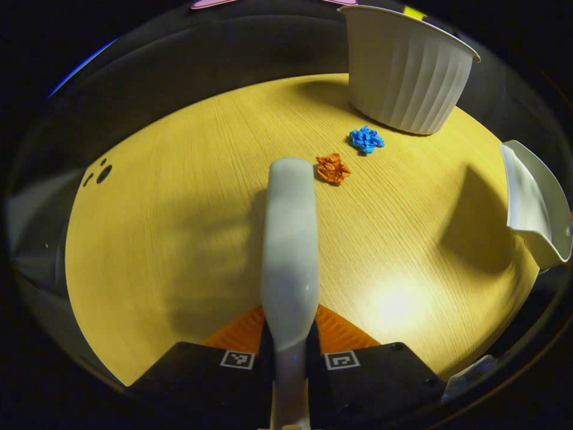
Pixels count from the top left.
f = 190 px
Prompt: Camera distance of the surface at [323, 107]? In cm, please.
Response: Looks like 27.0 cm.

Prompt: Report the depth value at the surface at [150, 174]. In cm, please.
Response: Looks like 23.1 cm.

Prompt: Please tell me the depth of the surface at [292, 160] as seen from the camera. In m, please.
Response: About 0.145 m from the camera.

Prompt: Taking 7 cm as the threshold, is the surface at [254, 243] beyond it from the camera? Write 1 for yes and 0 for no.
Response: 1

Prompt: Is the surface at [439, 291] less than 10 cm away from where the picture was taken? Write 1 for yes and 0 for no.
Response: 0

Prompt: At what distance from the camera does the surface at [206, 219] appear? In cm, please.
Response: It's about 18.6 cm away.

